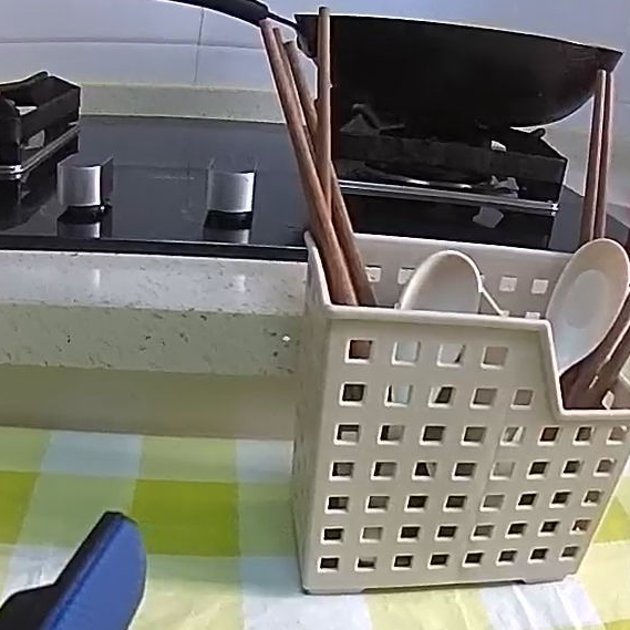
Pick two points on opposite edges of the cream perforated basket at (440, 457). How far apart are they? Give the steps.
True span ≈ 16.0 cm
Edge pixels: (465, 583), (482, 247)
Span in the image = √((482 − 465)² + (583 − 247)²) = 336 px
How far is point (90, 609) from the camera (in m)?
0.09
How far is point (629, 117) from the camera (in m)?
0.96
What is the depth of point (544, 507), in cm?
29.7
